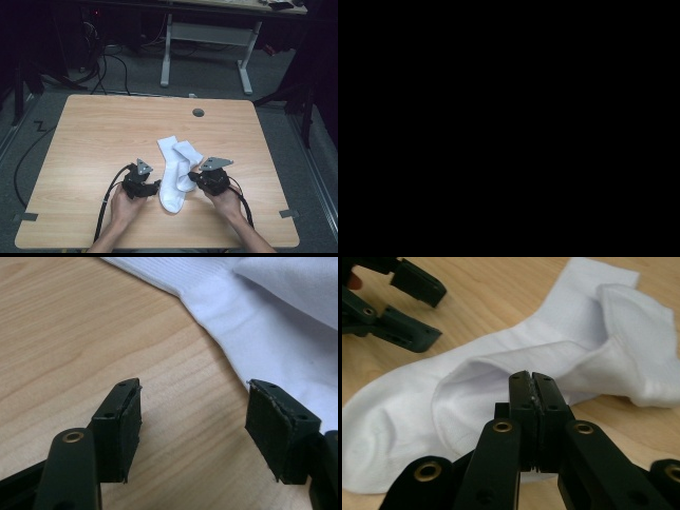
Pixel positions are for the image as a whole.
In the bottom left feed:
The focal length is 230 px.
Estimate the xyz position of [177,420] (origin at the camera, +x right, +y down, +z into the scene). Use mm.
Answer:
(4, 18, 113)

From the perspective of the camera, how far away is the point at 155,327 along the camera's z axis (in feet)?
0.462

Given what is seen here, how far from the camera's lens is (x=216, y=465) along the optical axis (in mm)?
104

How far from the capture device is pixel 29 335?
0.134m

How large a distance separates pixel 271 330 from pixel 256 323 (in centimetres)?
1.2

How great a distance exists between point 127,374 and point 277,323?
90mm

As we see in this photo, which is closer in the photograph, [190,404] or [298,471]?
[298,471]

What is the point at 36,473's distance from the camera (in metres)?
0.061

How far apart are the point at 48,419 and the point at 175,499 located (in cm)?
7.0

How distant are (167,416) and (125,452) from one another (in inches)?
1.72

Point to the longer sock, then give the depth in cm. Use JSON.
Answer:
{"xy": [286, 347], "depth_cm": 12.0}

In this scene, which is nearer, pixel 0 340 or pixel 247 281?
pixel 0 340

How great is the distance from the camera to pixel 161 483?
9.9 centimetres

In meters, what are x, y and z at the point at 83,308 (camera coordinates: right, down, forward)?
(-0.054, -0.048, 0.146)

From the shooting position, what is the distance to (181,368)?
0.127 m

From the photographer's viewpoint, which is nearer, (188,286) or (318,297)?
(318,297)

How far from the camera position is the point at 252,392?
0.283ft

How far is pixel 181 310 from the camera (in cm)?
14.8
